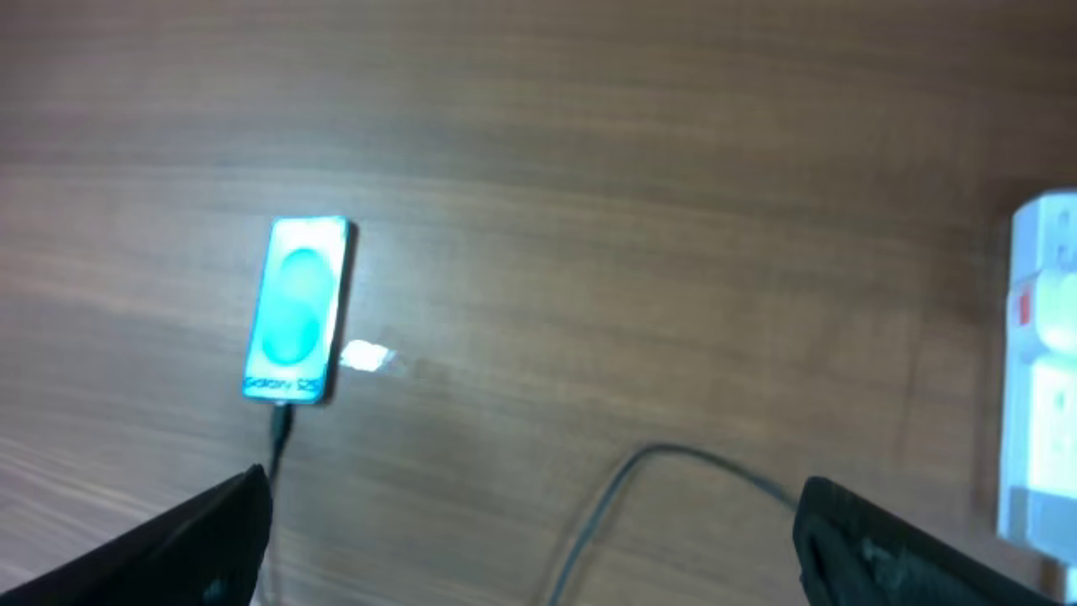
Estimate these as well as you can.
What's the camera's distance to the phone? No need to be exact. Spell it out. Answer: Forty-two centimetres
Give an estimate of the overall length of the phone. No need to be exact. Spell it out. Answer: Fifteen centimetres
